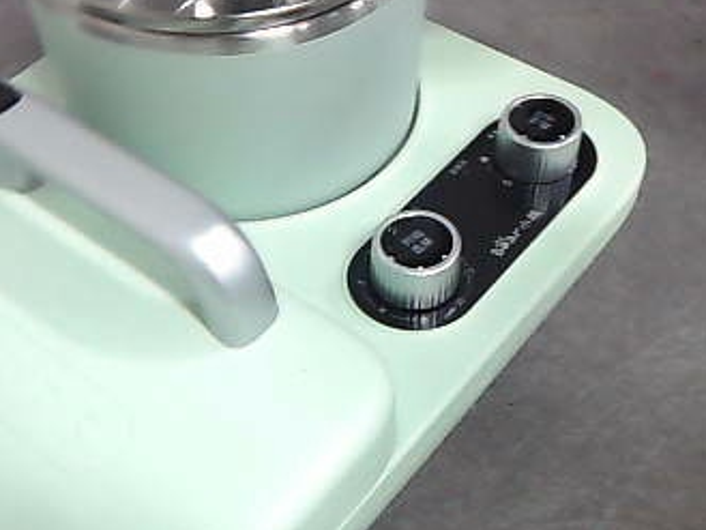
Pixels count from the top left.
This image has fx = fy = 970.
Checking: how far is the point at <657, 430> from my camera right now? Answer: The point at <657, 430> appears at a camera distance of 39.3 cm.
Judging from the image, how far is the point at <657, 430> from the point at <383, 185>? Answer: A straight line from the point at <657, 430> to the point at <383, 185> would be 14.8 cm long.
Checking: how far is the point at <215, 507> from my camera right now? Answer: The range from the camera to the point at <215, 507> is 27.6 cm.
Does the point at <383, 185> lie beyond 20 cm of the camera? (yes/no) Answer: yes
